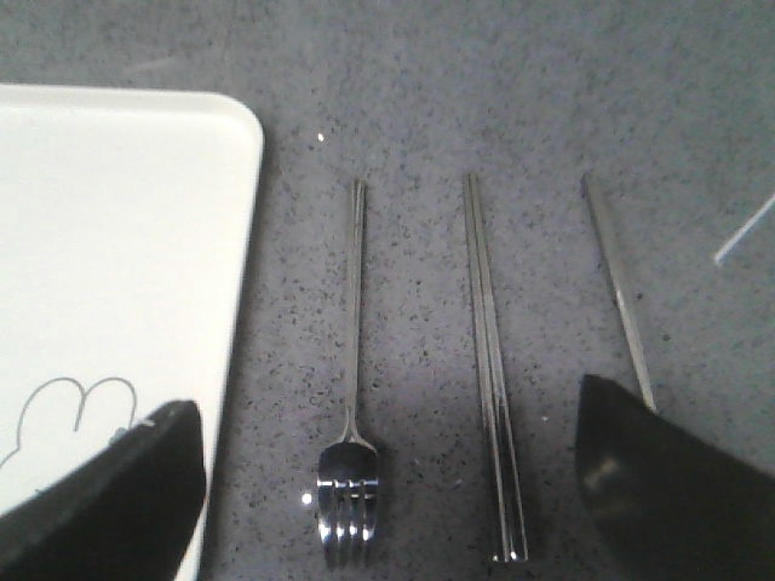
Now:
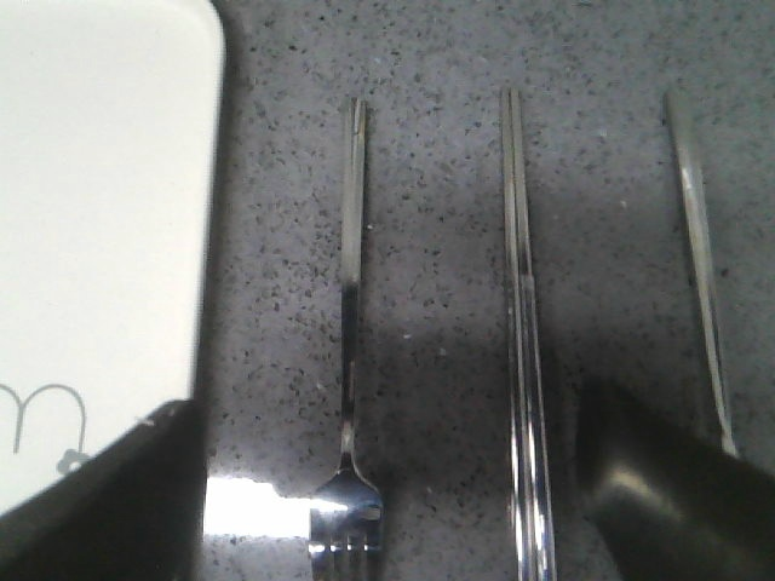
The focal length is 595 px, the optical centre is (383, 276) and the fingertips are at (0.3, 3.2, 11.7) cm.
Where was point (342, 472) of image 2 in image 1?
[345, 439]
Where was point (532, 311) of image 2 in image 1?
[493, 321]
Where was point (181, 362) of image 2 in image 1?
[218, 356]
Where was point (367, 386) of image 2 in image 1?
[365, 380]
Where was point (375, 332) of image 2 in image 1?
[371, 339]
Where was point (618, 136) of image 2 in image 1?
[550, 204]
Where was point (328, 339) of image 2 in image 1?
[334, 344]
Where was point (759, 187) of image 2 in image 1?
[659, 237]
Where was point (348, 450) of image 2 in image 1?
[350, 421]
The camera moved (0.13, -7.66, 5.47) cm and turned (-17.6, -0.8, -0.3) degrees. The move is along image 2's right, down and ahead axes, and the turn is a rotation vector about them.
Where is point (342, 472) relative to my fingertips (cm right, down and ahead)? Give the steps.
Same point in image 1: (345, 439)
Lens distortion: small
Corrected for the turn = (345, 439) rotated by (17.6, 0.8, 0.3) degrees = (354, 252)
Shift in y = 252 - 472 = -220 px
Pixels from centre = 252 - 276 = -24 px
Depth = (focal length × move down - pixels from centre × move ahead) / shift = (595 × (-7.66) - (-24) × 5.47) / (-220) = (-4557.7 - (-131.28)) / (-220) = -4426.42 / (-220) = 20.1 cm
Right of the camera = (x - centre x) × depth / focal length = (342 - 383) × 20.1 / 595 = -1.4 cm
Down from the camera = (y - centre y) × depth / focal length = (472 - 276) × 20.1 / 595 = 6.6 cm
From the fingertips = (right, down, depth) - fingertips = (-1.4, 6.6, 20.1) - (0.3, 3.2, 11.7) = (-1.7, 3.4, 8.4) cm
Would the fingertips close on that exact spot? no
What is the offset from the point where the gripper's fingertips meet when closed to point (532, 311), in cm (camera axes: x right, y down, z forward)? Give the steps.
Same point in image 1: (493, 321)
Lens distortion: small
Corrected for the turn = (493, 321) rotated by (17.6, 0.8, 0.3) degrees = (505, 136)
Shift in y = 136 - 311 = -175 px
Pixels from centre = 136 - 276 = -140 px
Depth = (focal length × move down - pixels from centre × move ahead) / shift = (595 × (-7.66) - (-140) × 5.47) / (-175) = (-4557.7 - (-765.8)) / (-175) = -3791.9 / (-175) = 21.7 cm
Right of the camera = (x - centre x) × depth / focal length = (532 - 383) × 21.7 / 595 = 5.4 cm
Down from the camera = (y - centre y) × depth / focal length = (311 - 276) × 21.7 / 595 = 1.3 cm
From the fingertips = (right, down, depth) - fingertips = (5.4, 1.3, 21.7) - (0.3, 3.2, 11.7) = (5.1, -1.9, 10.0) cm
Would the fingertips close on that exact spot? no
